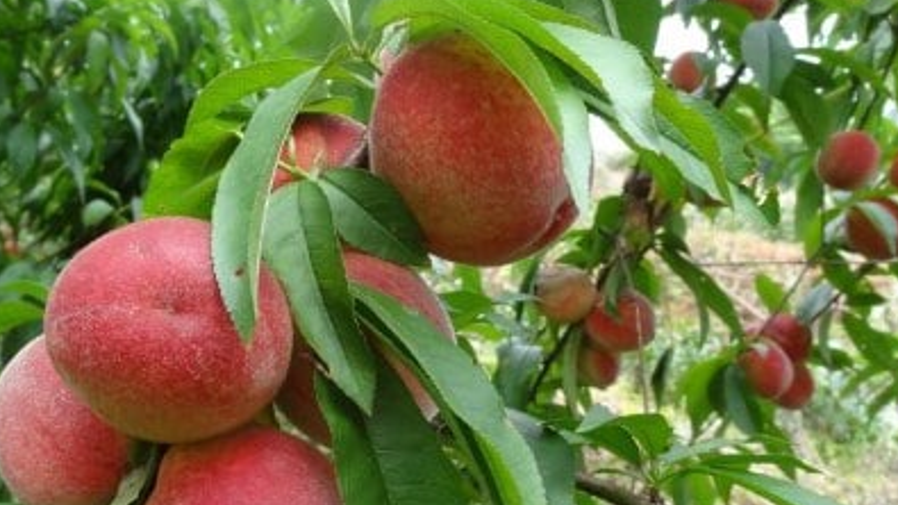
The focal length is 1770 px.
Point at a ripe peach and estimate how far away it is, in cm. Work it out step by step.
Pixel: (164, 335)
Edges: (60, 274), (271, 399)
Span in pixels = √((271 - 60)² + (399 - 274)²) = 245 px
Physical span ≈ 6.6 cm
Distance = focal length · physical span / span in pixels = 1770 · 6.6 / 245 = 47.7 cm
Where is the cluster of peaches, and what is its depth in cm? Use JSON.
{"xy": [260, 387], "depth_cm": 48.5}
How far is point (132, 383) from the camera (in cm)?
47.7
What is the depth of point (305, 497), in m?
0.495
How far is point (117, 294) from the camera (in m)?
0.480
